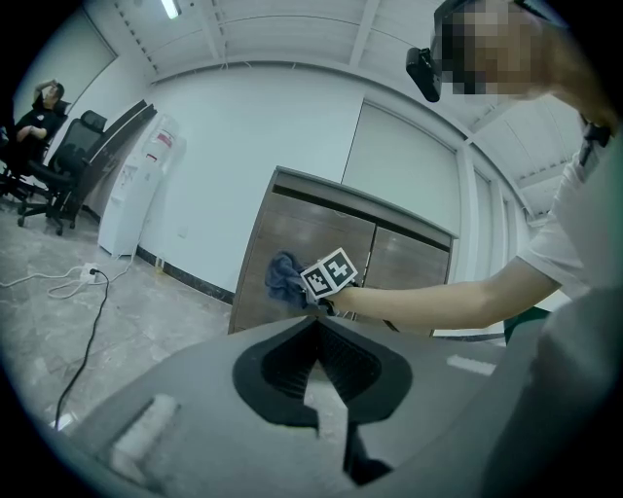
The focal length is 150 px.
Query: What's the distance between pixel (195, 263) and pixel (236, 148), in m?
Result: about 0.960 meters
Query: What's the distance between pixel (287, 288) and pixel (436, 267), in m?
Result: about 0.560 meters
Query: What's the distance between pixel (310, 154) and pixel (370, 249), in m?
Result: about 0.971 meters
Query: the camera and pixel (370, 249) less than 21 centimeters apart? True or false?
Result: false
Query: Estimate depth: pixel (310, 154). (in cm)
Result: about 105.3 centimeters
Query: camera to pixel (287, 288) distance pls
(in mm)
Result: about 399 millimeters
